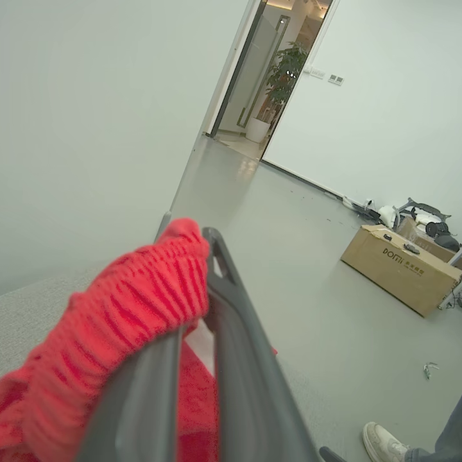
Operator: Planning a pinch grasp: is the cardboard box at [398, 266] narrower than the 0.65 m finger gap? True or false?
Robot: true
